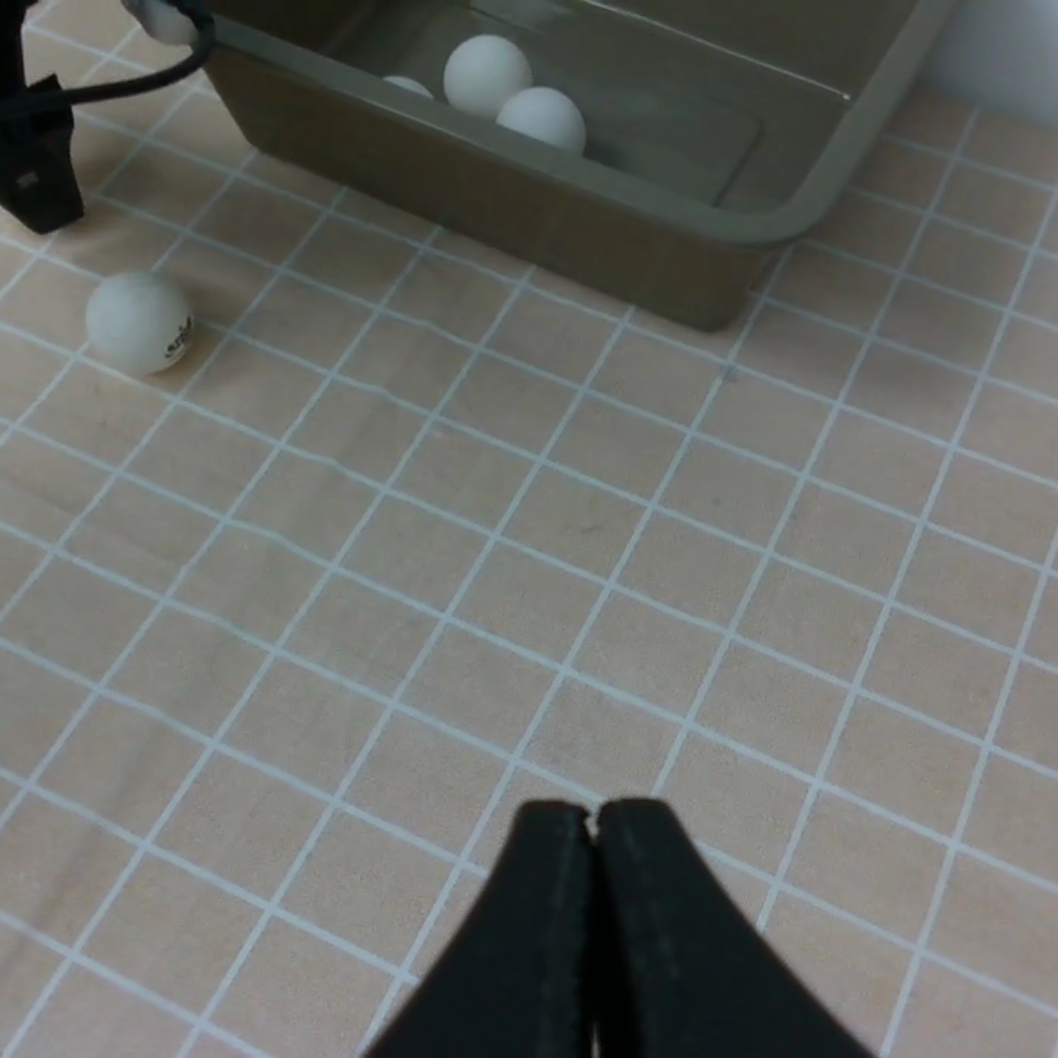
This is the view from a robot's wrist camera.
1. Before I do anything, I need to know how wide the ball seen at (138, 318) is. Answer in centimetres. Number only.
4.0
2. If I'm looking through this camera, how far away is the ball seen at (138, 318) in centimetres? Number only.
51.6
